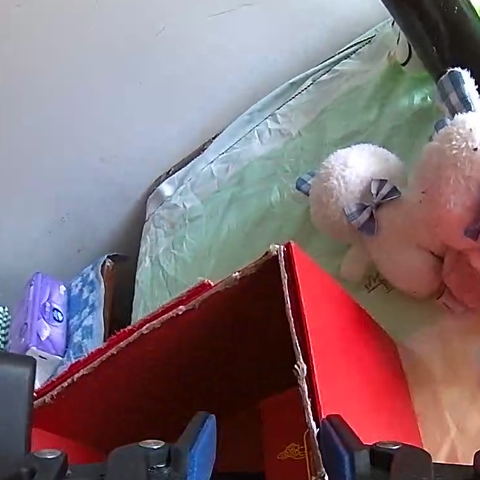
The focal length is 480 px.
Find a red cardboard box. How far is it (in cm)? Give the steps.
Position in the image: (273, 350)
Opposite edges: (119, 332), (419, 432)
Size in the image = √((419 − 119)² + (432 − 332)²) = 316 px
Real size ≈ 19.3 cm
Distance = focal length × real size ÷ size in the image = 480 × 19.3 ÷ 316 = 29.3 cm
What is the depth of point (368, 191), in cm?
32.2
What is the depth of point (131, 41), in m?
0.51
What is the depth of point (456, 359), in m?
0.28
